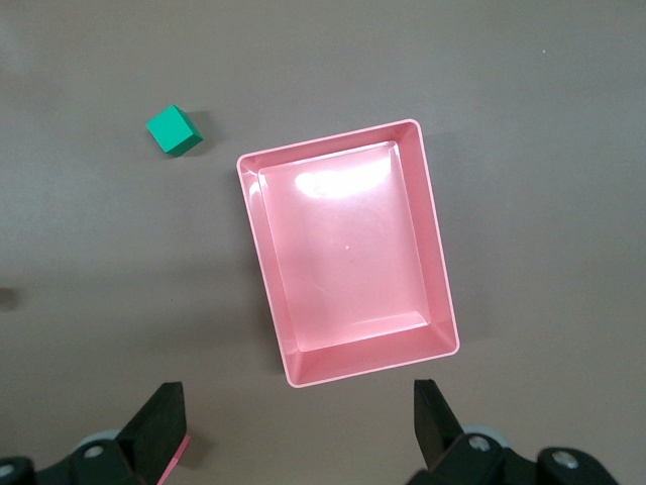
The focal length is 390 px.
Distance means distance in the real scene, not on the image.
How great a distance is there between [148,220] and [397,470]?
0.582m

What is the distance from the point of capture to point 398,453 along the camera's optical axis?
25.87 inches

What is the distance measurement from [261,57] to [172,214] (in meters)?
0.275

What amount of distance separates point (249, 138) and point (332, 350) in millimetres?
353

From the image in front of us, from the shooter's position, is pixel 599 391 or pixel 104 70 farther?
pixel 599 391

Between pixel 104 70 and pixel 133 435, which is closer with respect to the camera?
pixel 133 435

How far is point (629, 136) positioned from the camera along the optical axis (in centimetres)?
59.7

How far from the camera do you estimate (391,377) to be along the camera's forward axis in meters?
0.641

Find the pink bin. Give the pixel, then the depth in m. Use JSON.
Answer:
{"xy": [436, 293], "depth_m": 0.580}

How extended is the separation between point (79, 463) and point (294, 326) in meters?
0.536

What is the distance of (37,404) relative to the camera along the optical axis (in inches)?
25.27

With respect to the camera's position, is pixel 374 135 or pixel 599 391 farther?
pixel 599 391

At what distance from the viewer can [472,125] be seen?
59.3 cm

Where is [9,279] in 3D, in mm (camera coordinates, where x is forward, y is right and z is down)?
(616, -503, 56)

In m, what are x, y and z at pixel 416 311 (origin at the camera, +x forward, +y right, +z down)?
(0.629, 0.146, 0.109)

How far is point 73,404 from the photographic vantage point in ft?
2.108

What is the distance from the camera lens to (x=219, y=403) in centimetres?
64.4

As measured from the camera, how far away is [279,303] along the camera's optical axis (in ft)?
1.903
